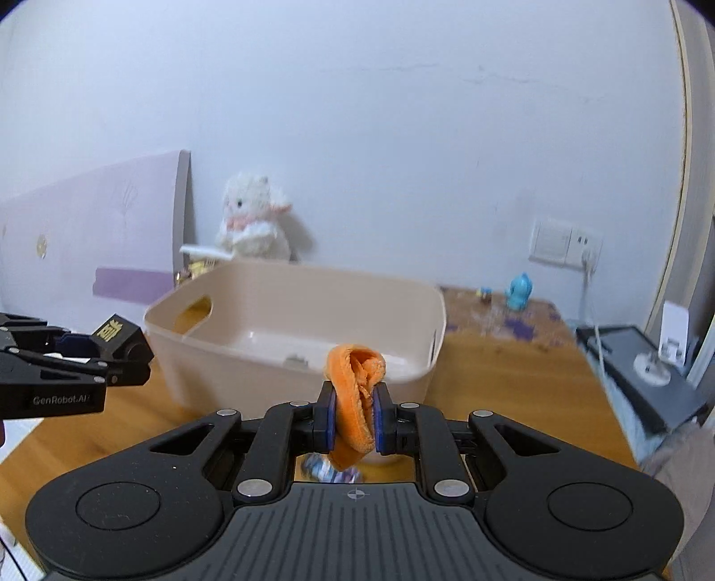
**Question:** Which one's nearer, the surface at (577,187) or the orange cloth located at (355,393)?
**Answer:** orange cloth located at (355,393)

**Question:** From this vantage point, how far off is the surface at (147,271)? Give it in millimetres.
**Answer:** 720

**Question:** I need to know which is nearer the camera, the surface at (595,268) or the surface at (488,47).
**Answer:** surface at (488,47)

